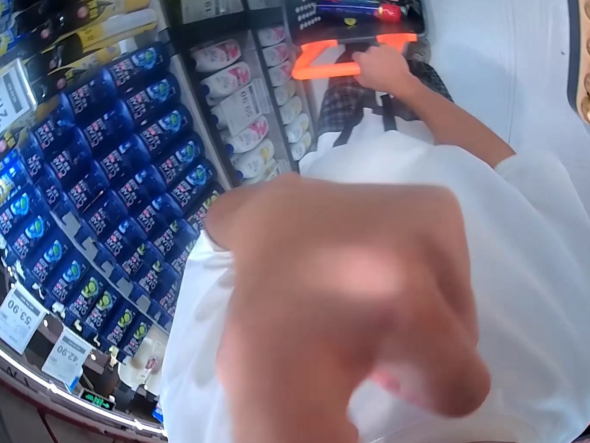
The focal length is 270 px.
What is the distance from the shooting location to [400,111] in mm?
471

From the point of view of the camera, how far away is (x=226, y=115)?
32.62 inches

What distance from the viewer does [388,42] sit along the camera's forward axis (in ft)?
1.69

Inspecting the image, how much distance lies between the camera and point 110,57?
0.47 m

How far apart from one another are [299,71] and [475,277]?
1.706ft

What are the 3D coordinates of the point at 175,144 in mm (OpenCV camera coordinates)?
(-312, -195, 627)

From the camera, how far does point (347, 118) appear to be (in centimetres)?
57.9

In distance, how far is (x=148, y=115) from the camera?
553 mm

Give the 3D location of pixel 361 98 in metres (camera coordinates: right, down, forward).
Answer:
(0.166, -0.304, 0.603)

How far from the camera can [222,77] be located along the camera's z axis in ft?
2.54

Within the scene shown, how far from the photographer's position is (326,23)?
2.374 ft

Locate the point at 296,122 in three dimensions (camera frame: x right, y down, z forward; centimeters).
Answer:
(0.5, -47.7, 123.8)

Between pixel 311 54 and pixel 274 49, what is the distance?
54.8 cm

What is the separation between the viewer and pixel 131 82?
51.2 cm
